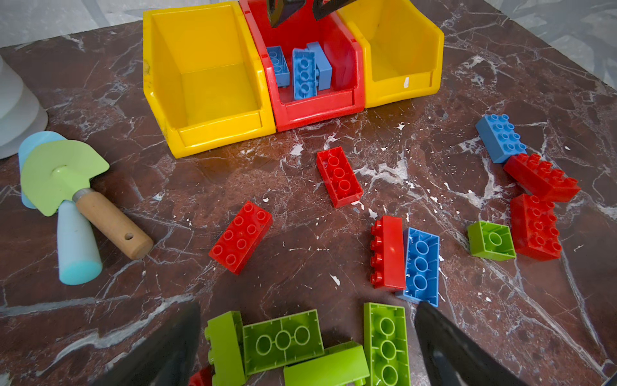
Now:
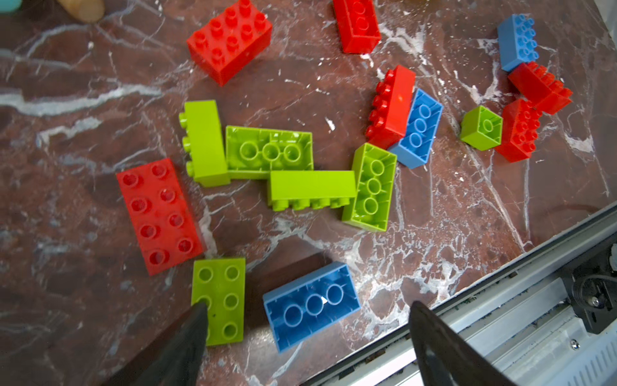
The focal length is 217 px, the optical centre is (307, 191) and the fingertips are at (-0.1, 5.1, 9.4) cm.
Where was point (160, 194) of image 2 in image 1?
out of view
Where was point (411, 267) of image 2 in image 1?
out of view
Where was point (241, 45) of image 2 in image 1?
[249, 243]
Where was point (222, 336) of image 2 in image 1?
out of view
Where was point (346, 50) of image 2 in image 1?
[337, 206]
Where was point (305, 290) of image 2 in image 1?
out of view
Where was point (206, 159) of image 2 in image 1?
[227, 374]
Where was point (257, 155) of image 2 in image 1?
[271, 347]
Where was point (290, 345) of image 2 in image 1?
out of view
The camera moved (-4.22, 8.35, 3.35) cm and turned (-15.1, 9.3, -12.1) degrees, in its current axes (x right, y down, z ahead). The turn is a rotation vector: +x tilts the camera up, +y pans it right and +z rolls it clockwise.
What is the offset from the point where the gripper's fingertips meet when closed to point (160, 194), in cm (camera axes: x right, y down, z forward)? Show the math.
In image 1: out of view, so can't triangulate
Depth by eye: about 13.7 cm
Right of the camera = (x - centre x) * depth / focal length = (160 - 307) * 13.7 / 217 = -9.3 cm
Down from the camera = (y - centre y) * depth / focal length = (194 - 191) * 13.7 / 217 = 0.2 cm
Offset = (right, down, depth) - fingertips = (-9.3, 0.2, 13.7) - (-0.1, 5.1, 9.4) = (-9.2, -4.9, 4.3) cm
Is that point where the fingertips would close? no
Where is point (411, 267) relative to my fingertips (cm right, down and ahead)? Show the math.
In image 1: out of view, so can't triangulate
Depth by eye: about 20.2 cm
Right of the camera: about 9.7 cm
Down from the camera: about 6.6 cm
Offset = (right, down, depth) - fingertips = (9.7, 6.6, 20.2) - (-0.1, 5.1, 9.4) = (9.8, 1.5, 10.8) cm
Is that point where the fingertips would close? no
